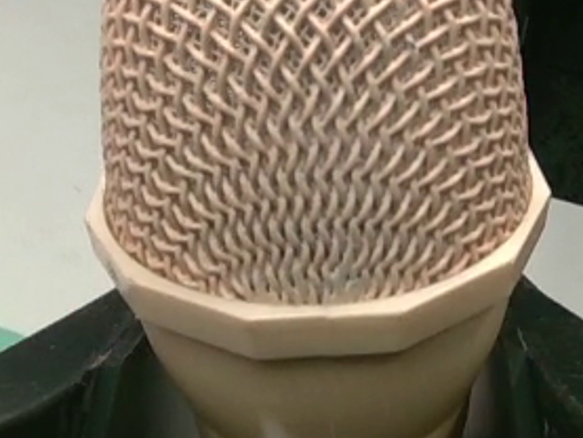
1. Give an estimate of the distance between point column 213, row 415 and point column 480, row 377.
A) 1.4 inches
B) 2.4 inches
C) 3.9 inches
A)
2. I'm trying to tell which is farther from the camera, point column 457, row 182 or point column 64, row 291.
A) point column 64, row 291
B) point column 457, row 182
A)
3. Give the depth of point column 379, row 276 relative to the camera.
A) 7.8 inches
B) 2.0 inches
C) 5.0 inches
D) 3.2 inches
D)
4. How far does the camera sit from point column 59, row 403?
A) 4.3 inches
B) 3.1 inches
B)
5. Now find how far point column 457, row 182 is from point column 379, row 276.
0.5 inches
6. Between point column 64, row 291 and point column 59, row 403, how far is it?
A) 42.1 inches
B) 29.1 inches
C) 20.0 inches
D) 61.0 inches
C)
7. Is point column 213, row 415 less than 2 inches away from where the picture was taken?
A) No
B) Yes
A)
